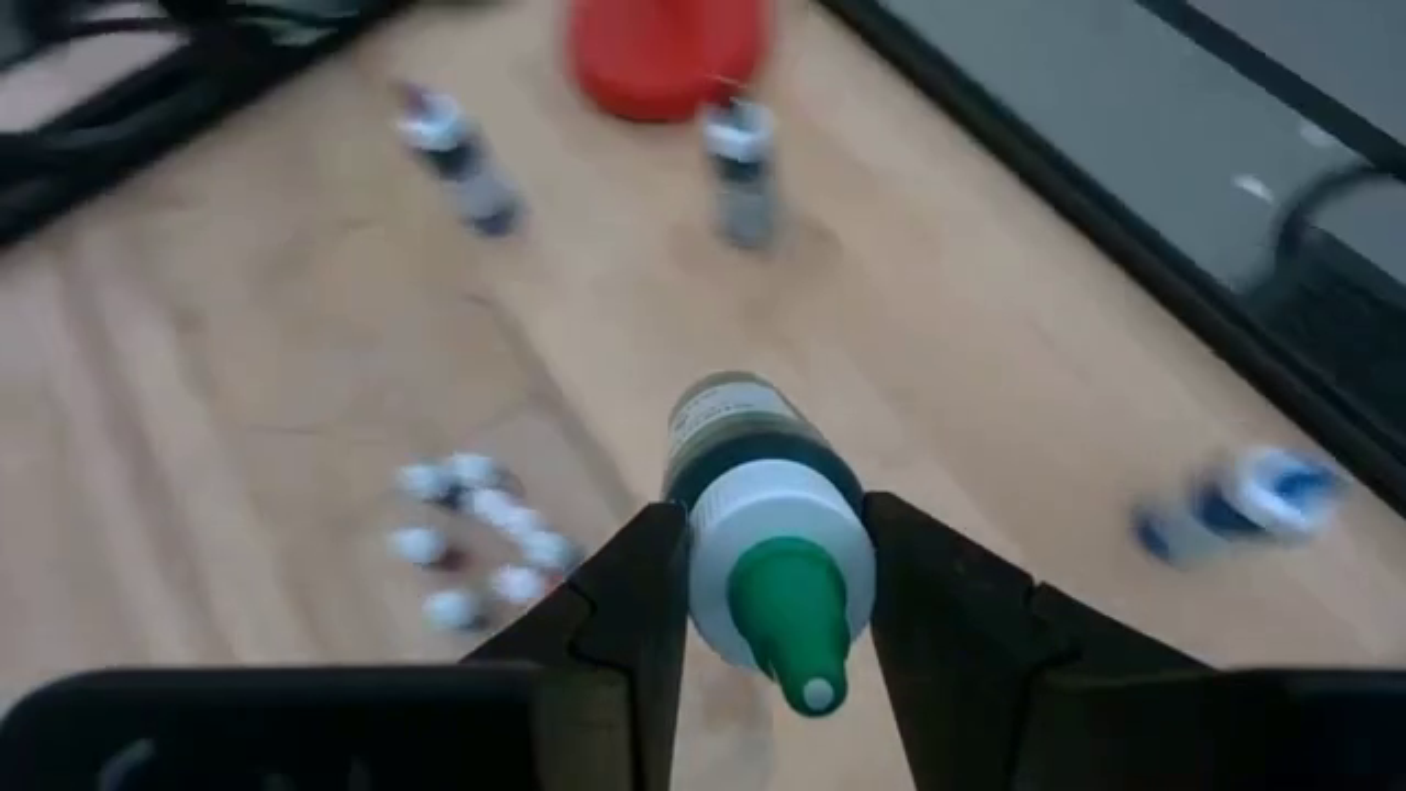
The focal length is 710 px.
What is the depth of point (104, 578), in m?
0.439
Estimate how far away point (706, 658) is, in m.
0.373
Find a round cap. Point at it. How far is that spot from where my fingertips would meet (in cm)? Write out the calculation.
Where the fingertips would meet: at (776, 518), depth ≈ 10.9 cm
Round cap: at (783, 581), depth ≈ 9.5 cm
Forward = object depth - fingertip depth = 9.5 - 10.9 = -1.4 cm
Right of the fingertips ≈ 0.0 cm
Down from the fingertips ≈ 0.6 cm
Distance = √(forward² + right² + down²) = √((-1.4)² + 0.0² + 0.6²) = 1.5 cm
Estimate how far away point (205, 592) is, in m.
0.426
